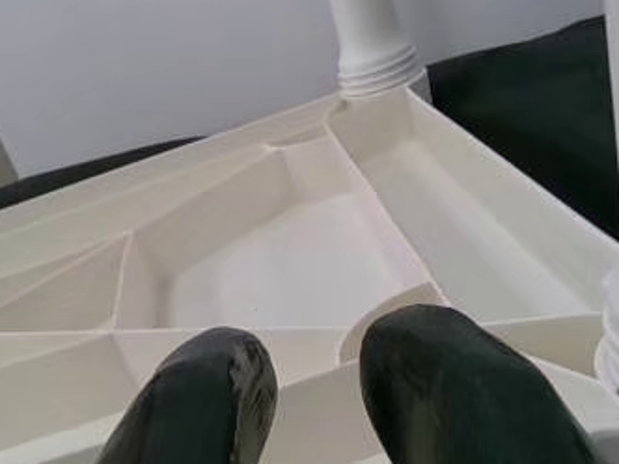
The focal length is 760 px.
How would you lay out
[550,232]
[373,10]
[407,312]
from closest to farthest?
[407,312]
[550,232]
[373,10]

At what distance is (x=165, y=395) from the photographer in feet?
0.245

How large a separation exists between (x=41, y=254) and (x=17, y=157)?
350 mm

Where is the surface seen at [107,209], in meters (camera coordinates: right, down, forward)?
(-0.109, -0.012, 0.401)

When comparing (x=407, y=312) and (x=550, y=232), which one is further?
(x=550, y=232)

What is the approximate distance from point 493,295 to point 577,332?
0.241 feet

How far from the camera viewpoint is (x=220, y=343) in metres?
0.088

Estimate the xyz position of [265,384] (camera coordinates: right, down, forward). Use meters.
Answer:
(-0.006, 0.020, 0.095)

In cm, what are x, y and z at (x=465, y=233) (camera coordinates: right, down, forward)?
(6.3, 0.1, 31.7)

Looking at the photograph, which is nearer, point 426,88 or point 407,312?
point 407,312

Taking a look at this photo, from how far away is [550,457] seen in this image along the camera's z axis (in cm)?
6.5

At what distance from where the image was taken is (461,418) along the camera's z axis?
72 millimetres

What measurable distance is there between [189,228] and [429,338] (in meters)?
0.309

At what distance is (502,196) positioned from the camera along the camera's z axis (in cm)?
30.0

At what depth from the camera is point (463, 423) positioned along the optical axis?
71 millimetres

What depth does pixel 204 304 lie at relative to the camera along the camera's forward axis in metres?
0.337

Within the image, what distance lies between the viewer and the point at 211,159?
1.352 feet

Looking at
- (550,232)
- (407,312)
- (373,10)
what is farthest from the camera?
(373,10)

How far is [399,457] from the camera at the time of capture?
8.6cm

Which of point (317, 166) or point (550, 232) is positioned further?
point (317, 166)

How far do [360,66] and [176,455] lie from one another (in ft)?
1.178

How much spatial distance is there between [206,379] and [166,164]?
0.343 meters
